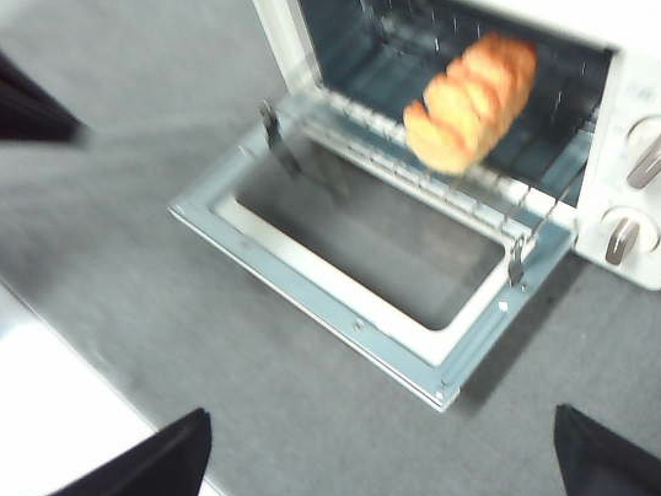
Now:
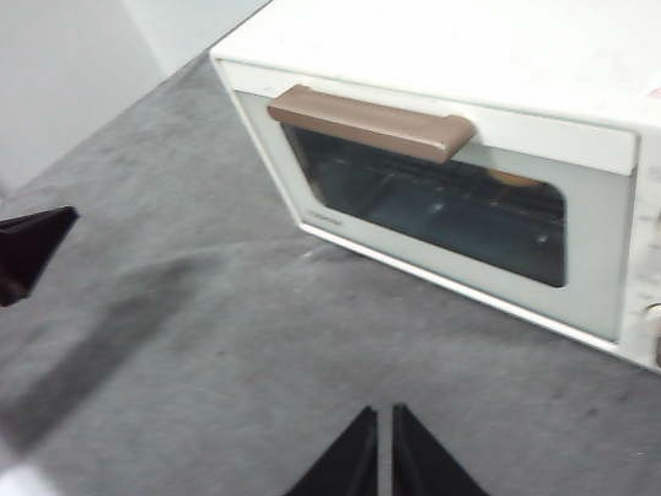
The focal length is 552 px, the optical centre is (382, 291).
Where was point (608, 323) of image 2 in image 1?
[574, 224]
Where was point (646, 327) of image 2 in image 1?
[604, 227]
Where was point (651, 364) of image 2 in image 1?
[602, 260]
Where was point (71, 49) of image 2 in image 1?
out of view
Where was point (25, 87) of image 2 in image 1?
out of view
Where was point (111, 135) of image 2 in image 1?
out of view
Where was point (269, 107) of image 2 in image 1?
out of view
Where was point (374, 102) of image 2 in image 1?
out of view
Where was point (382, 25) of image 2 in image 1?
out of view
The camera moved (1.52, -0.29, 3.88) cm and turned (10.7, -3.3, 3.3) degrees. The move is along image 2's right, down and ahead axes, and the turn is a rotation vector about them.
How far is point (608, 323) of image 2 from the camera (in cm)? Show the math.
Same point in image 1: (574, 224)
Lens distortion: small
With the camera's turn undone = (574, 224) rotated by (-10.7, 3.3, -3.3) degrees = (608, 315)
Parallax in y = 315 - 323 = -8 px, too small to triangulate
Depth by eye ≈ 34.1 cm
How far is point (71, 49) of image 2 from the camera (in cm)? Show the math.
Same point in image 1: out of view, so can't triangulate
Depth by eye ≈ 126.1 cm
